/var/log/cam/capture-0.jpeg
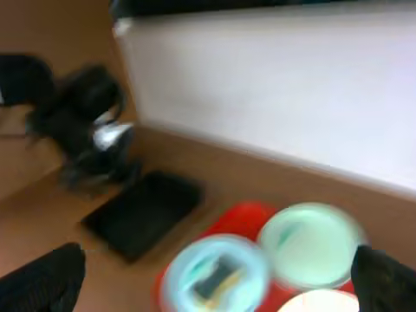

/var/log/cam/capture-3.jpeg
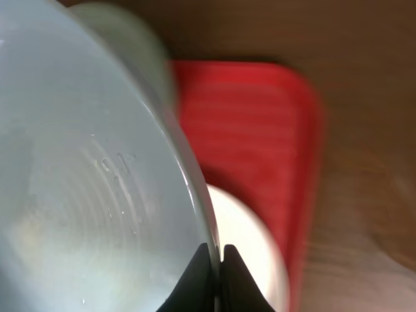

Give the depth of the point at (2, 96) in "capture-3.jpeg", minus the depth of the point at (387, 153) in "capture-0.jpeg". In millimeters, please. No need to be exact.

-487

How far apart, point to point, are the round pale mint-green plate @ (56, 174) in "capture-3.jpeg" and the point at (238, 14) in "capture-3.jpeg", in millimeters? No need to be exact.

209

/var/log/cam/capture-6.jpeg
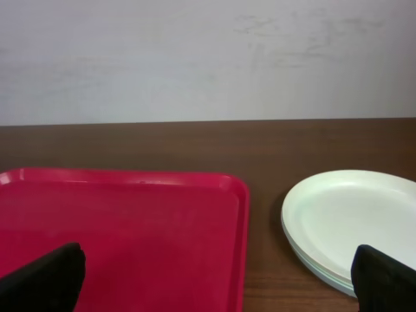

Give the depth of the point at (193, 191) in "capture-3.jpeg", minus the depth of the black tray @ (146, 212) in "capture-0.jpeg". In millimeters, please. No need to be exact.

-621

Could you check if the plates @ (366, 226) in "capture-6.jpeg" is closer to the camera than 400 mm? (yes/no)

Yes

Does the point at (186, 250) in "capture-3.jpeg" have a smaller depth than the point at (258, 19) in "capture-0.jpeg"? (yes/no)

Yes

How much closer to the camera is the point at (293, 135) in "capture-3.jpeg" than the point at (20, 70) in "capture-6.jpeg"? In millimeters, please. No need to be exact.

385

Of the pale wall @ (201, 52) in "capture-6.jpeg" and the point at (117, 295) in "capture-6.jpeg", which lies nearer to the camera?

point at (117, 295) in "capture-6.jpeg"

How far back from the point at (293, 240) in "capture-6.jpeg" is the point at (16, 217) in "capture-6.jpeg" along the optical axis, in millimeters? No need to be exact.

107

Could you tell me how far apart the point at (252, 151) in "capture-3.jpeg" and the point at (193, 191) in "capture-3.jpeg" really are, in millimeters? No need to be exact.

159

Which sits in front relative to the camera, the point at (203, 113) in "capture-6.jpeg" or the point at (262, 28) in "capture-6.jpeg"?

point at (262, 28) in "capture-6.jpeg"

